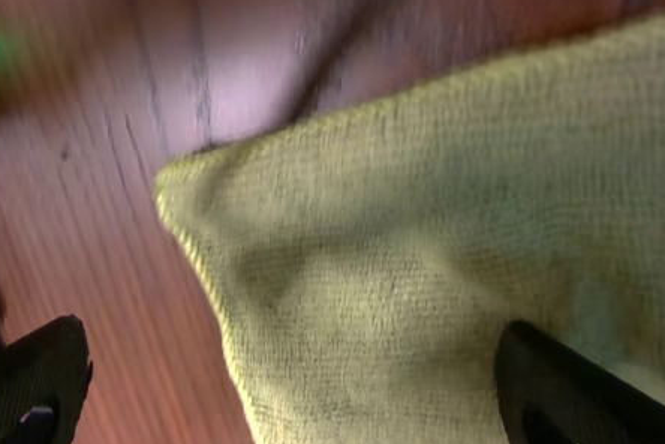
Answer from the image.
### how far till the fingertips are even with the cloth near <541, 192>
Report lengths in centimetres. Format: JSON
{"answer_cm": 0.5}

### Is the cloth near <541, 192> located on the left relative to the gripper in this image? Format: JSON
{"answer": false}

